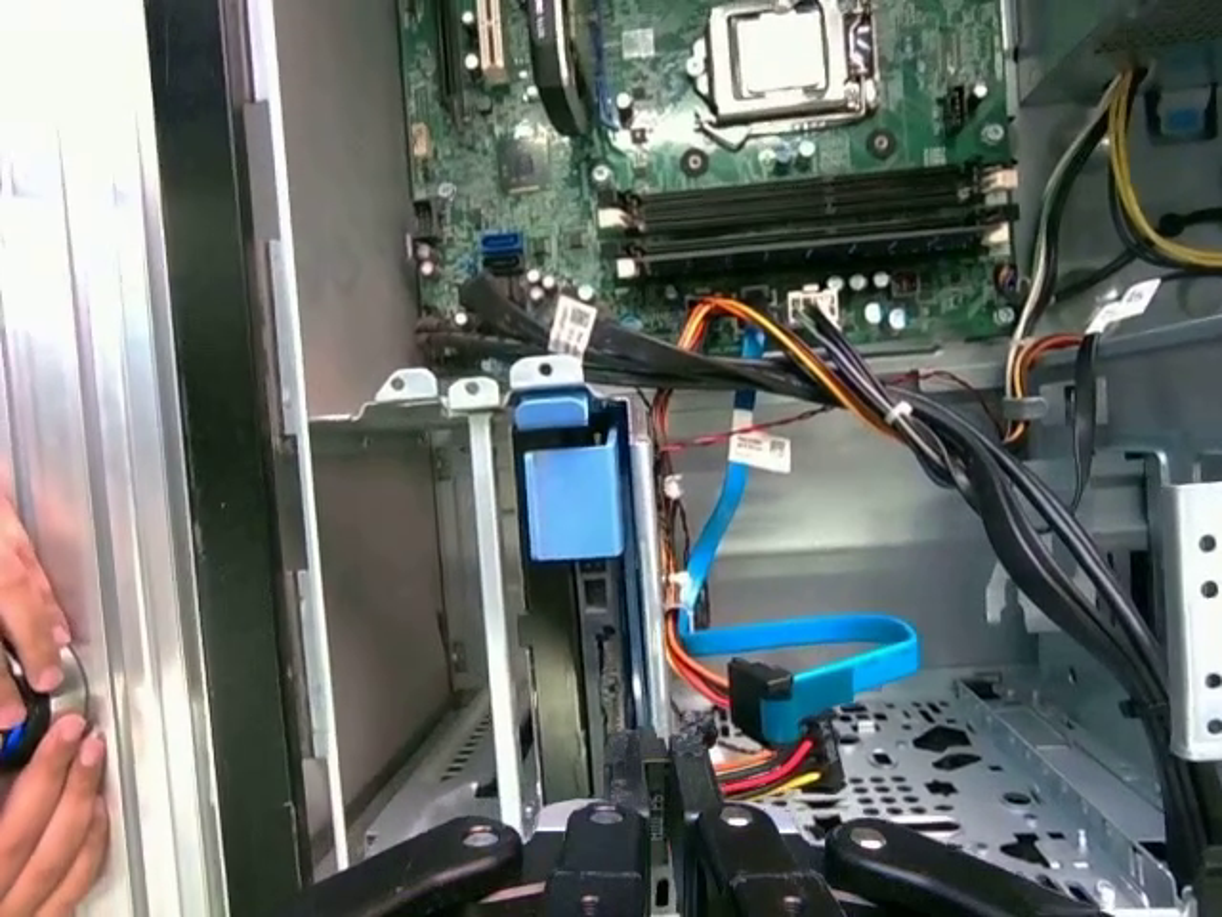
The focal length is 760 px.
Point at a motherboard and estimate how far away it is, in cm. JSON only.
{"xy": [791, 157], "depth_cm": 30.2}
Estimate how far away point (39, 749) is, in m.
0.344
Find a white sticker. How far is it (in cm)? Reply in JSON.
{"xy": [757, 449], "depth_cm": 27.1}
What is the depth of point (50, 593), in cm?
35.7
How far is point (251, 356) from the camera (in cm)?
16.8
